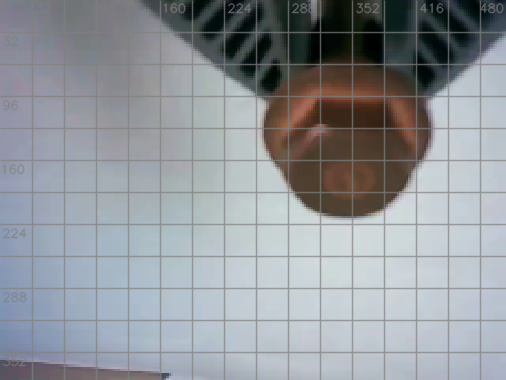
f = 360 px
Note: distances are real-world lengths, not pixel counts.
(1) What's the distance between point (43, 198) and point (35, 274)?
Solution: around 56 millimetres
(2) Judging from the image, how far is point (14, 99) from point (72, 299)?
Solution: around 162 millimetres
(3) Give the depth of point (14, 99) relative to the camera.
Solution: around 282 millimetres
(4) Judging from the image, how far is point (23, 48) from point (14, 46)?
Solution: around 7 millimetres
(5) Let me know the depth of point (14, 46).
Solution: around 283 millimetres
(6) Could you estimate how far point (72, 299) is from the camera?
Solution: around 270 millimetres
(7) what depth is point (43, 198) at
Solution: around 274 millimetres
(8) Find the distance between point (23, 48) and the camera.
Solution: around 284 millimetres
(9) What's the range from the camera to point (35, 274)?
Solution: around 268 millimetres
